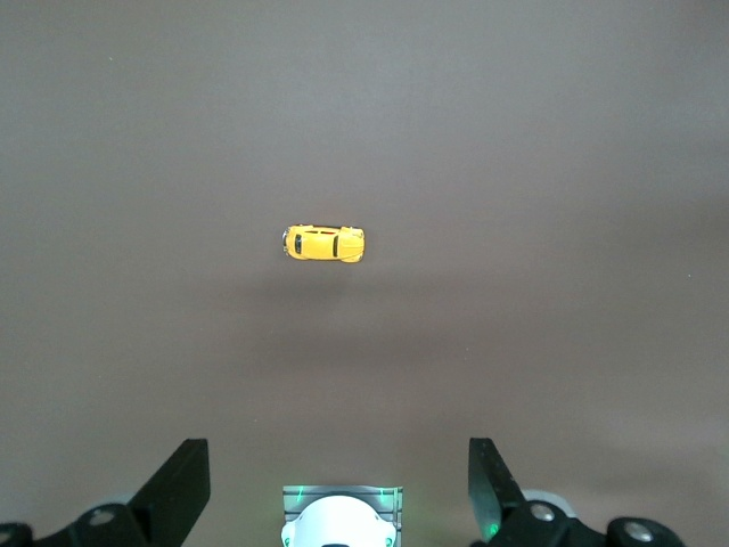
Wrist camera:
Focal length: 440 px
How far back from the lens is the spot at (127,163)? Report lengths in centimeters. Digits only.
58.0
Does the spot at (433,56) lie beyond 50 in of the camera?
Nope.
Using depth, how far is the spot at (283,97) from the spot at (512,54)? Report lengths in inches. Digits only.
11.6
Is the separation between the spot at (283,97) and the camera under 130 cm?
Yep.
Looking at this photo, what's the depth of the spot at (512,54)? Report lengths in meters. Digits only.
0.552
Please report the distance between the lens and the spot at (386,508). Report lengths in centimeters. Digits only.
73.0
